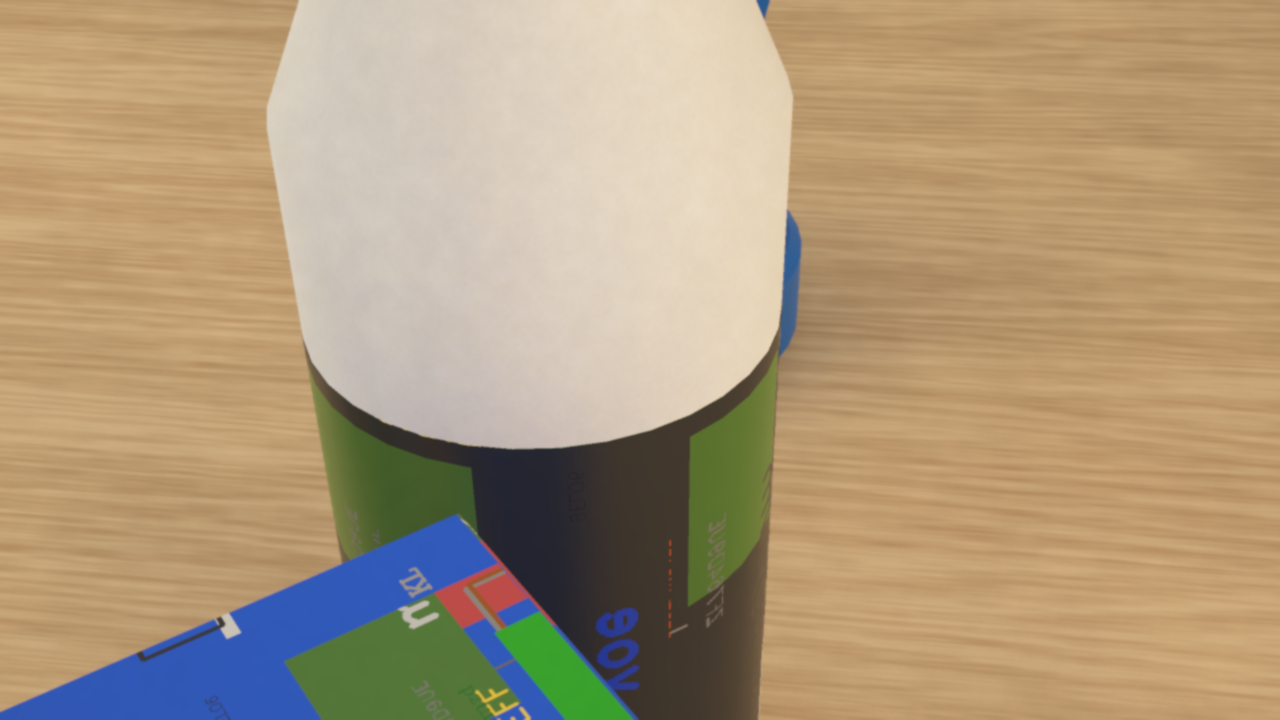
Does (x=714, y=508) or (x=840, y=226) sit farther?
(x=840, y=226)

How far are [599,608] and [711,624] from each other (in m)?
0.025

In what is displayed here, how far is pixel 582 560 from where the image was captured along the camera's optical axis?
221 mm

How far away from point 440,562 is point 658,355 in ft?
0.163

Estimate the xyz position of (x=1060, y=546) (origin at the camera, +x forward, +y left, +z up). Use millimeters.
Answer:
(408, -115, -51)

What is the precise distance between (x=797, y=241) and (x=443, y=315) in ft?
0.960

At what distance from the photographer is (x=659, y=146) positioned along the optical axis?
0.189 m

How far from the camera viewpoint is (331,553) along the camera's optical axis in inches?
16.07

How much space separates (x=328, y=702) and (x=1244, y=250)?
0.458m

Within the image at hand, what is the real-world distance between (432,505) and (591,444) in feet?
0.088

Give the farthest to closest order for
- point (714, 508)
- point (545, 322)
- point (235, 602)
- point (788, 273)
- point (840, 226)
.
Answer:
point (840, 226) > point (788, 273) > point (235, 602) > point (714, 508) > point (545, 322)

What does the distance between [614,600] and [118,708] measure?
0.297ft

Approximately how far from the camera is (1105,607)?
1.276 feet

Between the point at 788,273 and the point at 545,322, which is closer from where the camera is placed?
the point at 545,322

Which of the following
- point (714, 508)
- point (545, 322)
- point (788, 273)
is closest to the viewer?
point (545, 322)

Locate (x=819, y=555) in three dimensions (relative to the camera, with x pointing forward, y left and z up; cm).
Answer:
(40.6, -4.9, -5.3)

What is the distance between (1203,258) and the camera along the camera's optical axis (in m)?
0.526

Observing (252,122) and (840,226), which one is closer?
(840,226)

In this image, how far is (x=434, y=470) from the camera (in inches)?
8.39

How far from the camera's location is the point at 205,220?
554mm

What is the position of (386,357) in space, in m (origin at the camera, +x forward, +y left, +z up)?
(0.205, 0.035, 0.000)

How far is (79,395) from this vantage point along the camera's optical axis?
0.468 metres

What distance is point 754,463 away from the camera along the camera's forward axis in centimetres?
23.5
